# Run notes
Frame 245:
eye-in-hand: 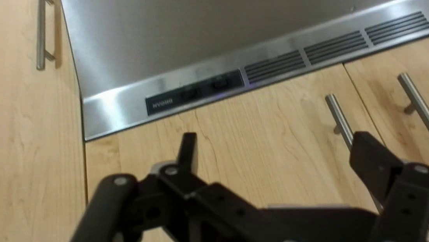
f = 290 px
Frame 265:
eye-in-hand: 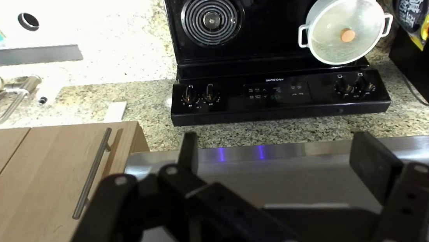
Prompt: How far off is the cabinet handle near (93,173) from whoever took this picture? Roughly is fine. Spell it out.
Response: Fifty-four centimetres

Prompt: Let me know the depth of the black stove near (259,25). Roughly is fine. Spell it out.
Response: One hundred four centimetres

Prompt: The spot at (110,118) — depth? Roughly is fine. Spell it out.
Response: One hundred eleven centimetres

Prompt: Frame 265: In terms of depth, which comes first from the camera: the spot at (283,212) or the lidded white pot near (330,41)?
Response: The spot at (283,212)

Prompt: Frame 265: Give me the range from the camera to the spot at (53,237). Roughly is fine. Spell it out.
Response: Forty-seven centimetres

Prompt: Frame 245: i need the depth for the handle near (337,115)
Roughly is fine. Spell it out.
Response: Thirty-four centimetres

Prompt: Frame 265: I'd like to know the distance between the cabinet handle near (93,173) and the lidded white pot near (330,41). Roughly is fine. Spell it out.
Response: Eighty-five centimetres

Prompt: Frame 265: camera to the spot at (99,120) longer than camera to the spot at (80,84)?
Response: No

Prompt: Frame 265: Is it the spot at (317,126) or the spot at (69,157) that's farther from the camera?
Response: The spot at (317,126)

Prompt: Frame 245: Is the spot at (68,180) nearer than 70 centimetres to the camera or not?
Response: Yes

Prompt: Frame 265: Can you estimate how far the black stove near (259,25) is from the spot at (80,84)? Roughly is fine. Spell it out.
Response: Eighty-two centimetres

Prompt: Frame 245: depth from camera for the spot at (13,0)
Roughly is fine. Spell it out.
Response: Fifty-four centimetres

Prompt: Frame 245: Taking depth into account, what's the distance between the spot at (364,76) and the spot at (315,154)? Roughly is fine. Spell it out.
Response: Thirteen centimetres

